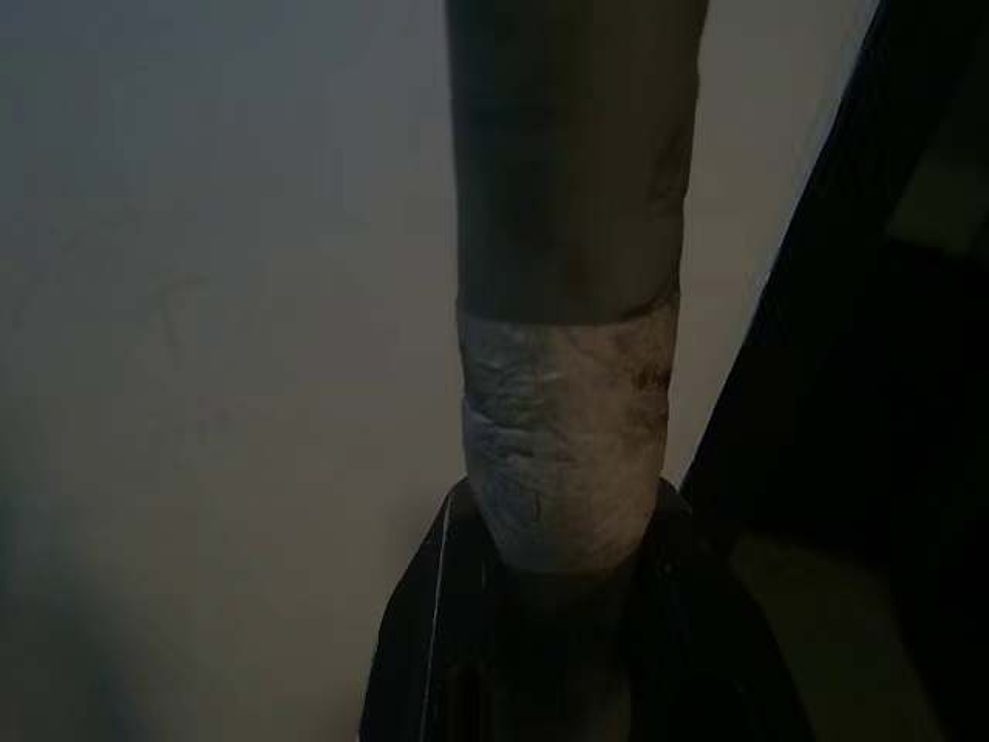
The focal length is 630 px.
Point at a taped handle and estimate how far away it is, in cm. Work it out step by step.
Pixel: (570, 418)
Opposite edges: (459, 286), (677, 286)
Apparent span = 677 - 459 = 218 px
Actual span ≈ 2.1 cm
Distance from the camera = focal length × actual span / apparent span = 630 × 2.1 / 218 = 6.1 cm
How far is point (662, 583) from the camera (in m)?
0.068
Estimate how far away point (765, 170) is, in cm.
24.6
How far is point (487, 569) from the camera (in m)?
0.070
